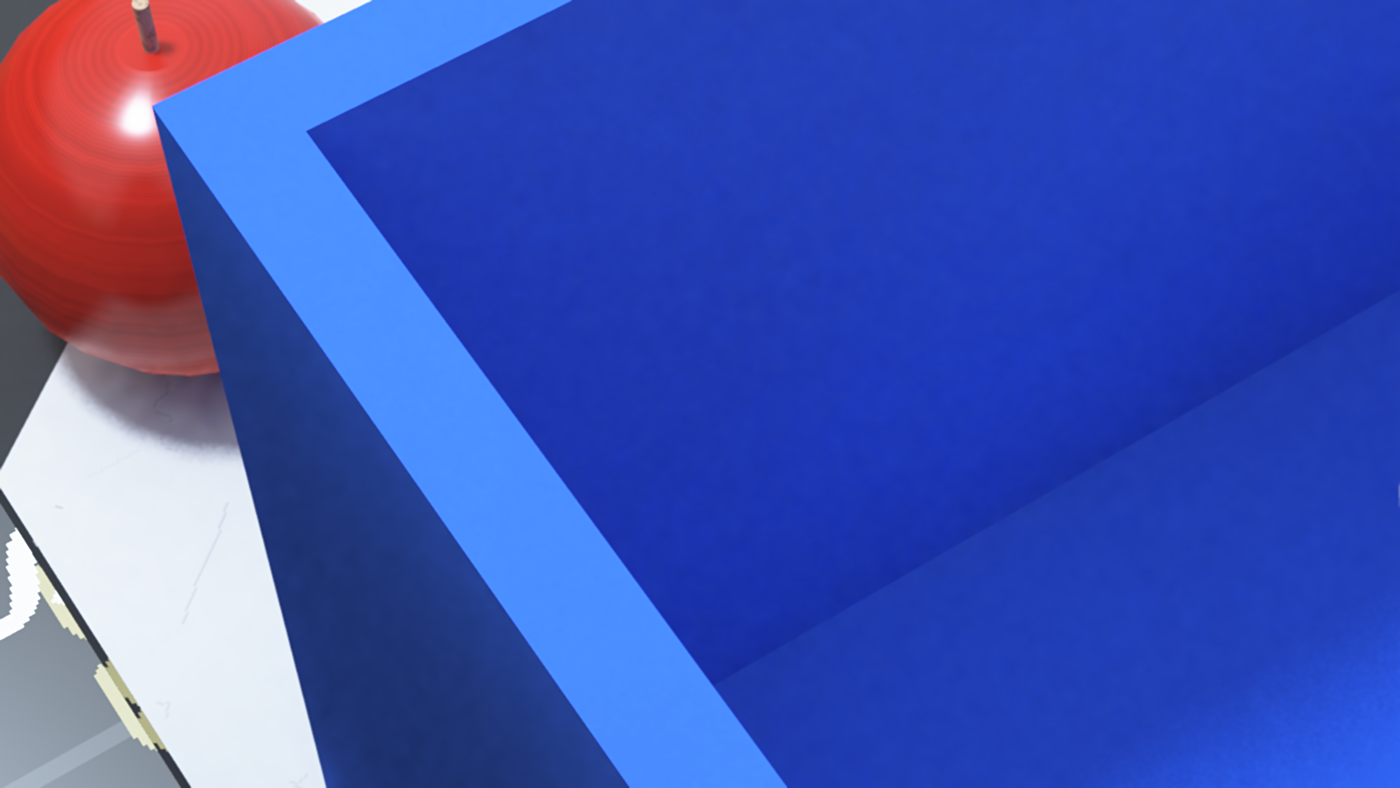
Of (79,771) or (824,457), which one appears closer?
(79,771)

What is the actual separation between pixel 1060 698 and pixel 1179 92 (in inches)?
3.98

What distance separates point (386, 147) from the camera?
32.4 cm

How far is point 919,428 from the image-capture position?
44.3 cm

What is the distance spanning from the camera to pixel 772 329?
398 mm

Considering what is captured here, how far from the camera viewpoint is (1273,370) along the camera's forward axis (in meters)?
0.497

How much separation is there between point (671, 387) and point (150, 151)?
0.106 meters

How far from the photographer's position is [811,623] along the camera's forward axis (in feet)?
1.544

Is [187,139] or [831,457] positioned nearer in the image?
[187,139]

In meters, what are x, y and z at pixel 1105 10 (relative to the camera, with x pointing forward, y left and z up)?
(0.387, -0.051, 0.048)

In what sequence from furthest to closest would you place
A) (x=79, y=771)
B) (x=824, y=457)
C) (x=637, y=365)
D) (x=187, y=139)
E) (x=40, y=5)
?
1. (x=40, y=5)
2. (x=824, y=457)
3. (x=637, y=365)
4. (x=187, y=139)
5. (x=79, y=771)

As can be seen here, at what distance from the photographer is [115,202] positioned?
0.458m

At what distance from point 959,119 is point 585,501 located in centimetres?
7.0

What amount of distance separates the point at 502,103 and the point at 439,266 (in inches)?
0.95

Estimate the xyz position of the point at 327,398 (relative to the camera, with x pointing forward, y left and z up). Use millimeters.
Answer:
(308, 37, 0)

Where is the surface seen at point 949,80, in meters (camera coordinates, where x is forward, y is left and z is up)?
(0.378, -0.031, 0.039)

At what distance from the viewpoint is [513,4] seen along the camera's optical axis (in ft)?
1.060

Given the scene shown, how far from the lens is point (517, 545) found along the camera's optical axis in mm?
286

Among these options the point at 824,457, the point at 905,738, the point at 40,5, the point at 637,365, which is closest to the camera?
the point at 637,365

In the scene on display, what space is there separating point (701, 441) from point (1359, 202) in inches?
4.89

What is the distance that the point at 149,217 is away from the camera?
45.8cm

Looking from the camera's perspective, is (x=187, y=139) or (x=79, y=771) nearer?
(x=79, y=771)

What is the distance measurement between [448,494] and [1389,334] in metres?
0.252
